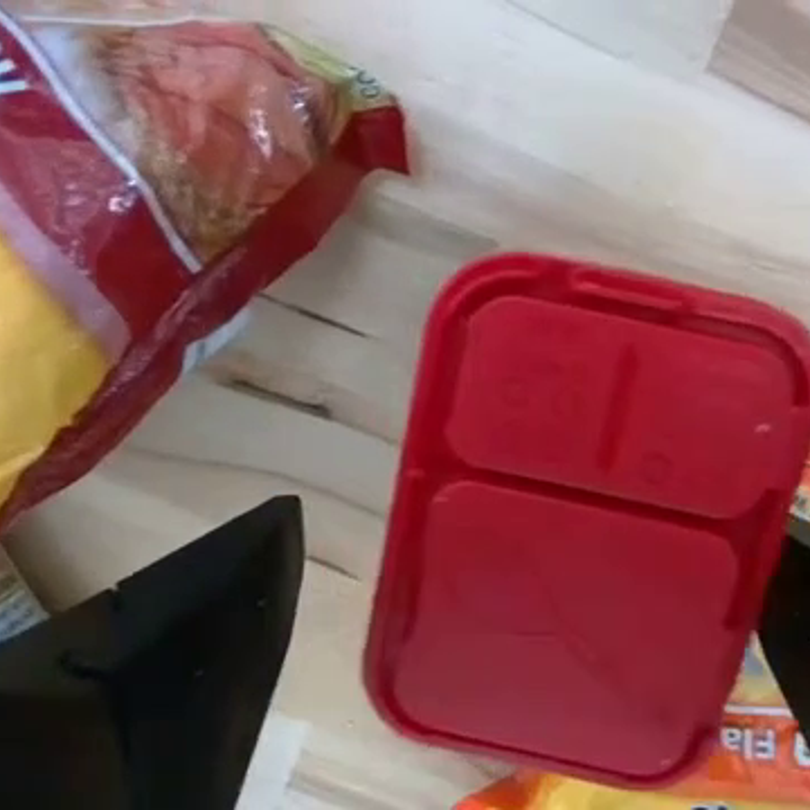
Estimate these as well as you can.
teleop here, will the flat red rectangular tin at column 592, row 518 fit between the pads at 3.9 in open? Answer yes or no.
Yes.

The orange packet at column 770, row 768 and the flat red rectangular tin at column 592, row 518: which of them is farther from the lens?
The orange packet.

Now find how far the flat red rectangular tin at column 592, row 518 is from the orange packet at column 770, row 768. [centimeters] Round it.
Approximately 10 cm.

